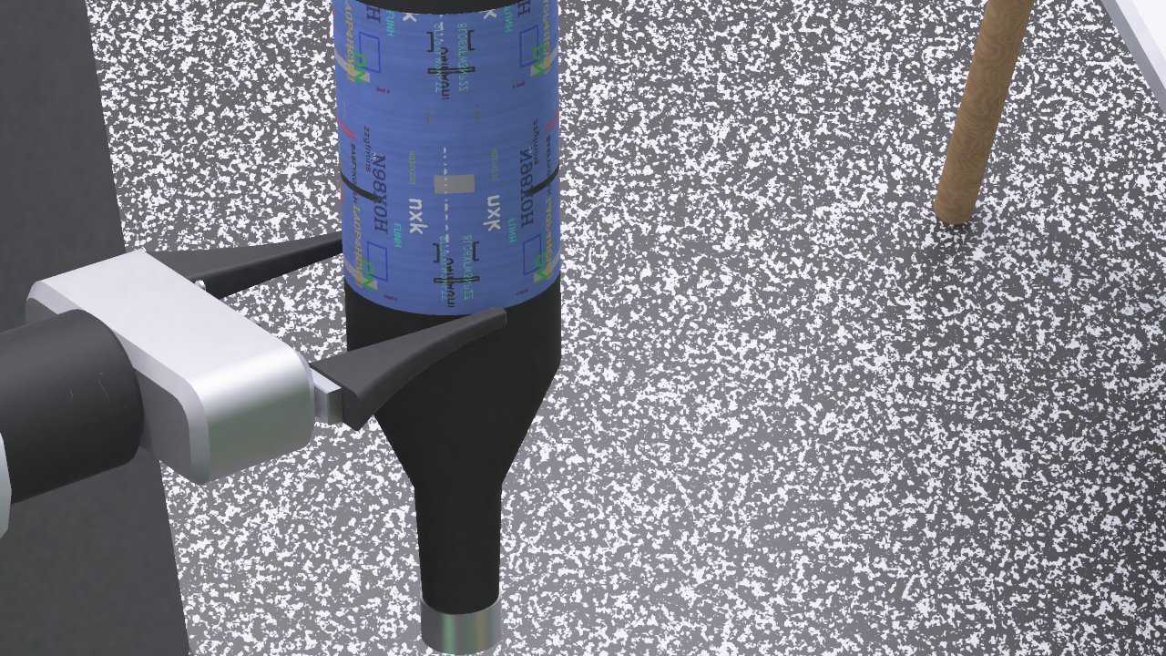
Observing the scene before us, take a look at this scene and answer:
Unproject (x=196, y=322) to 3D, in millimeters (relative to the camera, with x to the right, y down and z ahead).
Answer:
(-127, -2, 1158)

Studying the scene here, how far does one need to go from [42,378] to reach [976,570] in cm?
130.1

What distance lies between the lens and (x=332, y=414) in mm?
1145

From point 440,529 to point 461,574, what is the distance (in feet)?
0.07

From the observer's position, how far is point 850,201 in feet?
8.08

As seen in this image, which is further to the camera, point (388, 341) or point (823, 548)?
point (823, 548)

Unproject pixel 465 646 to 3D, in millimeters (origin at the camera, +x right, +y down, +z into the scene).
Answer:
(-43, 116, 1290)

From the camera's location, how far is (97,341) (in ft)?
3.73

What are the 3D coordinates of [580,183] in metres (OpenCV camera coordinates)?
(-0.002, -0.101, 2.460)

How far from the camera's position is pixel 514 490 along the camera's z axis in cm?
235.2

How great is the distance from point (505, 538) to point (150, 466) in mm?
403

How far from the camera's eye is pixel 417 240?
1.19 m

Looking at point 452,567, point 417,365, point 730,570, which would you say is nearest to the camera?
point 417,365

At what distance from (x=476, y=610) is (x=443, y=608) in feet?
0.04

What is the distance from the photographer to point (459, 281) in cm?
119.7

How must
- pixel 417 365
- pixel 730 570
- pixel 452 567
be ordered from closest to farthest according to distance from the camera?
pixel 417 365, pixel 452 567, pixel 730 570

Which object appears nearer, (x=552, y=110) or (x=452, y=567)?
(x=552, y=110)

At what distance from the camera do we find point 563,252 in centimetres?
243.5

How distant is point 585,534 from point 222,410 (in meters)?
1.23

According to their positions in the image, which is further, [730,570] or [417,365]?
[730,570]

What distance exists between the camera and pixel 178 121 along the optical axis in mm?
2469

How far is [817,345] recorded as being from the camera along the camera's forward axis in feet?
7.91

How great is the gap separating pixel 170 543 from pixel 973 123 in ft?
1.99
